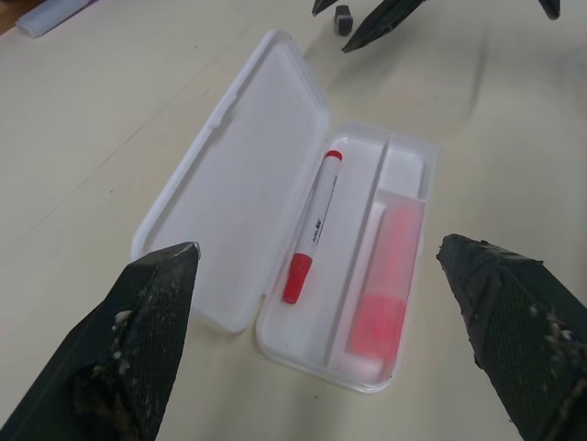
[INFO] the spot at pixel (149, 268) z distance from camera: 8 cm.
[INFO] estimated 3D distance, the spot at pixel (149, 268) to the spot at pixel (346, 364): 17 cm.
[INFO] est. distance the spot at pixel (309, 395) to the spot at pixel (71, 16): 47 cm.
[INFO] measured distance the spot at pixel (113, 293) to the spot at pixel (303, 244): 19 cm.
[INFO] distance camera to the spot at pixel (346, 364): 22 cm.
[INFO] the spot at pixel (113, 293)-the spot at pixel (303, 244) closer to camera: The spot at pixel (113, 293).
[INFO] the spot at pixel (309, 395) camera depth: 21 cm.
